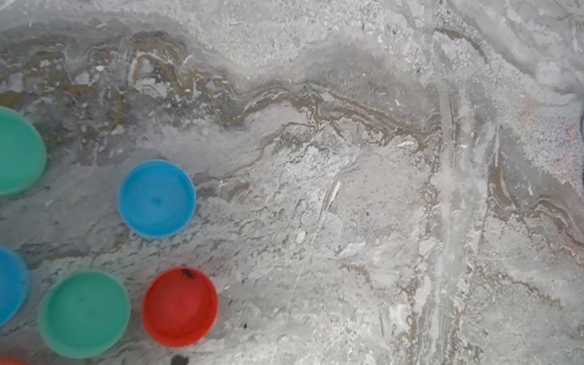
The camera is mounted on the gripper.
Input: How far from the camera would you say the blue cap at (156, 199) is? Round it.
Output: That's 13 centimetres.
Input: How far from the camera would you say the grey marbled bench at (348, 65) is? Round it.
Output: That's 17 centimetres.
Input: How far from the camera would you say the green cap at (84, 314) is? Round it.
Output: That's 12 centimetres.
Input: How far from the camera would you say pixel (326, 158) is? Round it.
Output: That's 16 centimetres.
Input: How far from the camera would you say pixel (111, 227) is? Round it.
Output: That's 13 centimetres.
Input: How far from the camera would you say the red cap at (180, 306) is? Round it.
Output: That's 13 centimetres.
